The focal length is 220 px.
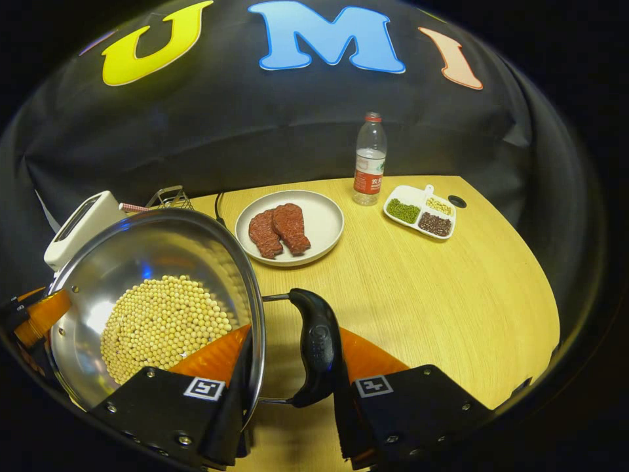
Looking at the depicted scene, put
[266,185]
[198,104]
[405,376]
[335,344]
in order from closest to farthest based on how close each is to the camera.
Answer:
1. [405,376]
2. [335,344]
3. [198,104]
4. [266,185]

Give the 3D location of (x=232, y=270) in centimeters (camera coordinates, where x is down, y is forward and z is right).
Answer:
(3.0, 15.1, -6.3)

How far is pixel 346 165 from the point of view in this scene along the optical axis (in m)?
0.531

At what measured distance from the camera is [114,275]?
158mm

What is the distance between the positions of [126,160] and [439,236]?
2.515ft

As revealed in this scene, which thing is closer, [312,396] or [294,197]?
[312,396]

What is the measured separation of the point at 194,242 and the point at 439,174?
70.5 cm

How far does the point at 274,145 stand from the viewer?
458 millimetres

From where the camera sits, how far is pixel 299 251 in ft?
1.166

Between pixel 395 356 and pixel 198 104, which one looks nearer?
pixel 395 356

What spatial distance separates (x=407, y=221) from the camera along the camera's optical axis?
0.405 metres

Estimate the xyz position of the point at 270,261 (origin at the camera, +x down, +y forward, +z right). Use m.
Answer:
(0.047, 0.329, -0.070)

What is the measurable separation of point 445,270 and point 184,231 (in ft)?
1.316

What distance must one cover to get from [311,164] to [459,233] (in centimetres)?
40.8

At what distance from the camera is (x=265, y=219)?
15.79 inches

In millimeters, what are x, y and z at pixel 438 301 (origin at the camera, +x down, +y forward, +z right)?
(115, 281, 205)

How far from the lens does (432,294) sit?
11.50 inches

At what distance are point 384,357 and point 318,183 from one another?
1.677 feet

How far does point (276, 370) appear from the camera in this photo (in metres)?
0.215

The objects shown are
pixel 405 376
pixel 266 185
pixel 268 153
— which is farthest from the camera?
pixel 266 185

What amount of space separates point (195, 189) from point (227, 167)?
4.64 inches

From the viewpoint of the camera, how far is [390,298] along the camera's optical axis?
0.297 m

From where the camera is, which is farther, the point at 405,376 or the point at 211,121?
the point at 211,121
